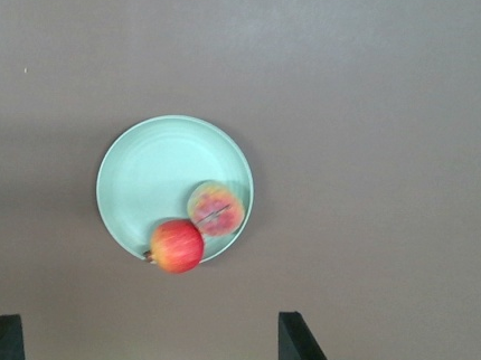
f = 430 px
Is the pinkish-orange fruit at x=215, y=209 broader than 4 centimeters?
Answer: Yes
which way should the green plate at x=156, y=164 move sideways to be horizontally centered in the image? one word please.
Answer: Right
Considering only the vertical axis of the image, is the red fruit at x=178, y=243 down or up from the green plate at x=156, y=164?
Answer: Down
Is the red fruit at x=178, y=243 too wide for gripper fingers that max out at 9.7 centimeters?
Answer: No
